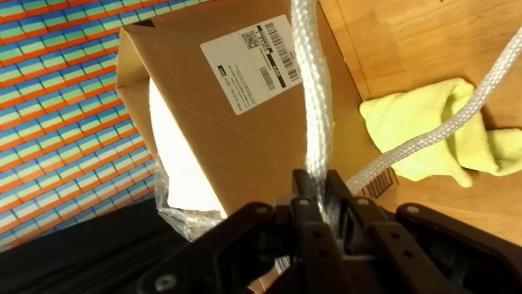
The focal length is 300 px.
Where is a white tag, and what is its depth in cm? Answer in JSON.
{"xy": [251, 55], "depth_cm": 42.4}
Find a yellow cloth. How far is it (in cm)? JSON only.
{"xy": [401, 115], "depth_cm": 44.0}
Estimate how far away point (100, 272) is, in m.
0.624
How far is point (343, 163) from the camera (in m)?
0.492
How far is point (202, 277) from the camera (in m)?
0.086
